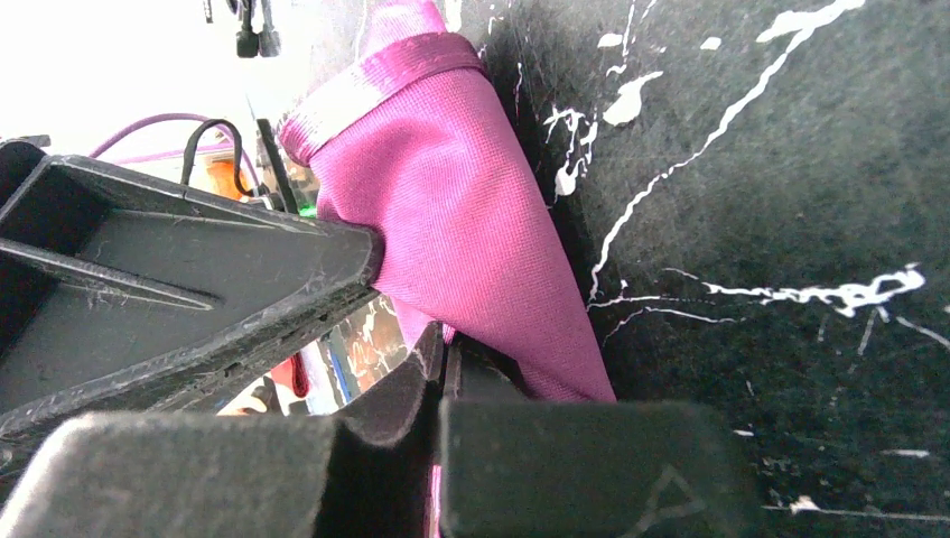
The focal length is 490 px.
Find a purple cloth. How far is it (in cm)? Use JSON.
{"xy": [400, 135], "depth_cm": 9.9}
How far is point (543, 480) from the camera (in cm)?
3.0
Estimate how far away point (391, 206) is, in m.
0.105
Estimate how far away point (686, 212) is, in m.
0.078
